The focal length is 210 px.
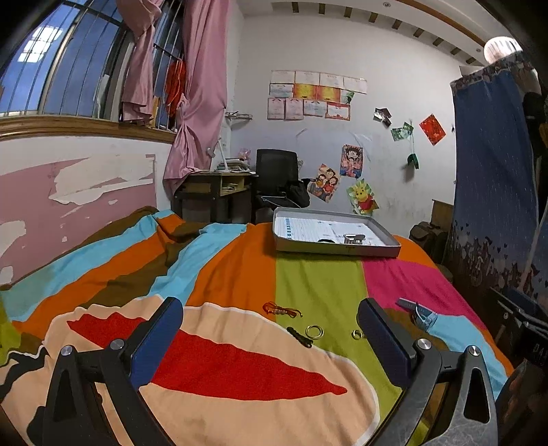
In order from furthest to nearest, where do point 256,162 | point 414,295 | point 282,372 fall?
point 256,162
point 414,295
point 282,372

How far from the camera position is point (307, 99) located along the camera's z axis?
1.986 meters

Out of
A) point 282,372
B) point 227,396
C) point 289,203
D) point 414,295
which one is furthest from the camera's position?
point 289,203

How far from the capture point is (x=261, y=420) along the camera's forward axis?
0.587 ft

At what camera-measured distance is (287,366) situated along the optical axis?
0.267 meters

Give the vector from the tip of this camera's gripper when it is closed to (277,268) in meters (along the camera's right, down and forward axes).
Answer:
(0.017, 0.032, 0.345)

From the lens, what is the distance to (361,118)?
194.0cm

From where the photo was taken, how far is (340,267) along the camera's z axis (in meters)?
0.477

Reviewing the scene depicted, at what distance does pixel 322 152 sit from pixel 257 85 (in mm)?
1127

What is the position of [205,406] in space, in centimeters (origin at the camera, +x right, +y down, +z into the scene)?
(-7.8, 20.1, 18.4)

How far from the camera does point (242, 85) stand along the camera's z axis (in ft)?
6.672

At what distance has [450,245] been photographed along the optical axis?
101.2 cm

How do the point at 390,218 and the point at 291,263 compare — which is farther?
the point at 390,218

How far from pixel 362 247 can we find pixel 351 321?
189 millimetres

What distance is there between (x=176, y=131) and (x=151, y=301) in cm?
134.3

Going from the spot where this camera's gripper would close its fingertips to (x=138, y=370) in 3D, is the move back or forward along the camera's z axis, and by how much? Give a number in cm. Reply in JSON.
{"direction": "back", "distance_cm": 7.3}

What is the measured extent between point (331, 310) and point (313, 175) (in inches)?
81.16

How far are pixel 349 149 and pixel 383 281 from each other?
2052 mm

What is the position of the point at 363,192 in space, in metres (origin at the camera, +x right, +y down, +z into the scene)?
(1.053, -0.519, 2.183)

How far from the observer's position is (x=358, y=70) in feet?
5.729

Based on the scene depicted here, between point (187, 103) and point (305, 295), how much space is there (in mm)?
1536

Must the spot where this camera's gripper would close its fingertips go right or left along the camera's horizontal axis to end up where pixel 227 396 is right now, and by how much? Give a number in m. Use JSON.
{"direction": "left", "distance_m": 0.053}

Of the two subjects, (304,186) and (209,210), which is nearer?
(209,210)

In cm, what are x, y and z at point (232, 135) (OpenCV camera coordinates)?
(-44.2, -120.8, 223.7)

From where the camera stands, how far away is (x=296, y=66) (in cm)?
186.0

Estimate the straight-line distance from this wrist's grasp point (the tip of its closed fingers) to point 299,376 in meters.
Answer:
0.202

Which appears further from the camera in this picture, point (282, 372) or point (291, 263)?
point (291, 263)
